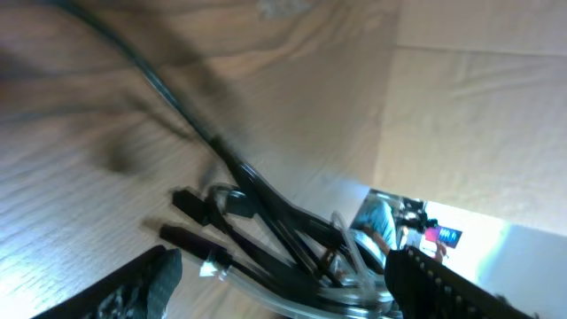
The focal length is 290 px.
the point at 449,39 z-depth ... 608 mm
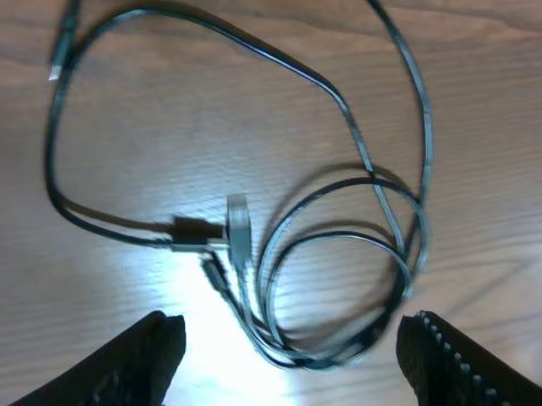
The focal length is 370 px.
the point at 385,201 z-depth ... 254 mm
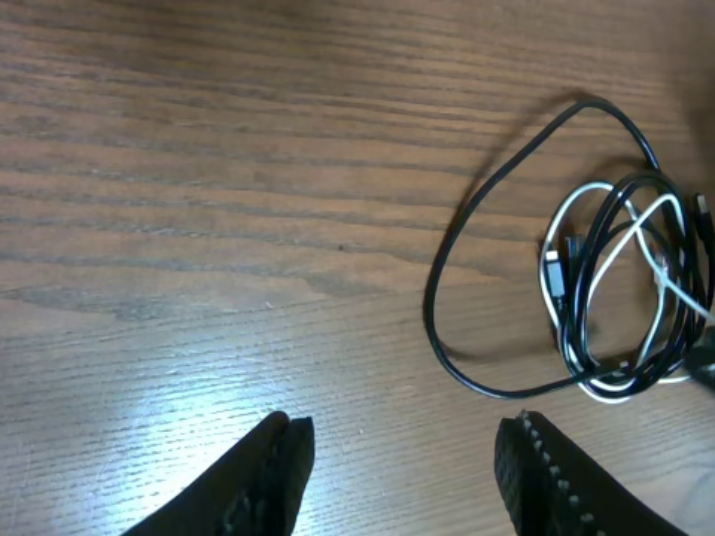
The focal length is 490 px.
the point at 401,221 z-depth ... 241 mm
